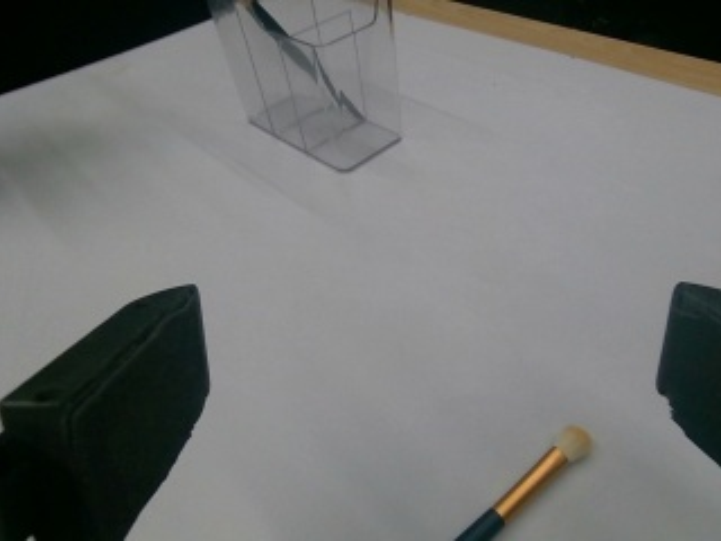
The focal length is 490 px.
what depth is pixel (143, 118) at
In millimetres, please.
430
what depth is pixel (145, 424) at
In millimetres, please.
70
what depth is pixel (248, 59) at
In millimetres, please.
340
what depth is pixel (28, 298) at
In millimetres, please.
289
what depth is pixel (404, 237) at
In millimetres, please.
283
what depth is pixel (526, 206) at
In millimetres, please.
288
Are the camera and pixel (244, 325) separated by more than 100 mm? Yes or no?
Yes.
